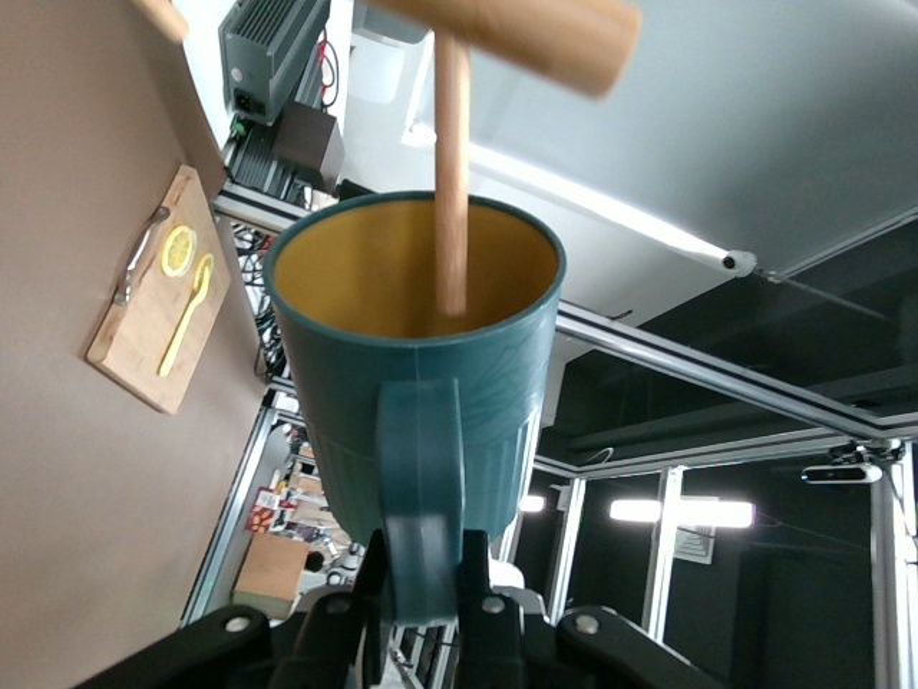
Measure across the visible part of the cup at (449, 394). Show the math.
Physical span: about 6.7 cm
Endpoints: (309, 434), (549, 366)
Apparent span = sqrt((549 - 309)^2 + (434 - 366)^2) = 249 px
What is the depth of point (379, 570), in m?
0.135
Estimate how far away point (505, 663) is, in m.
0.092
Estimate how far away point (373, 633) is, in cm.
12.5
